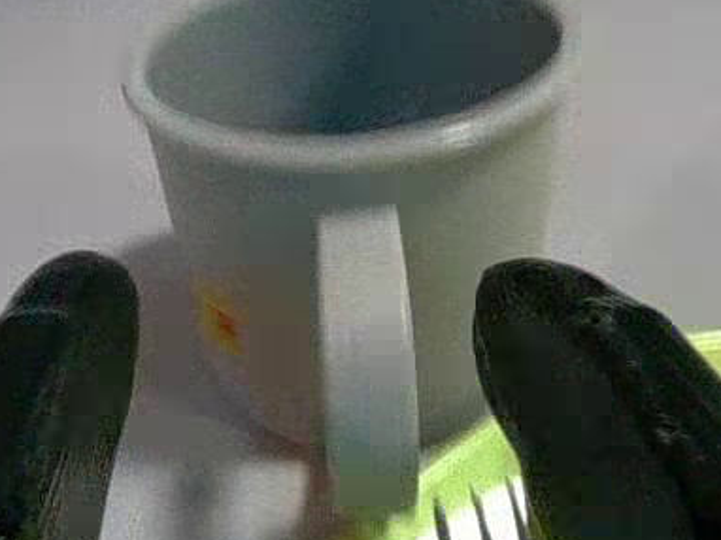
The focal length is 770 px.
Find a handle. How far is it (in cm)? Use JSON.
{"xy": [368, 361], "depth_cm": 10.4}
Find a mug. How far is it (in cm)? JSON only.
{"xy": [348, 74], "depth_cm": 18.4}
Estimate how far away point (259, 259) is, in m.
0.134
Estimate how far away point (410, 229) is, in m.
0.124
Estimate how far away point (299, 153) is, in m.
0.117
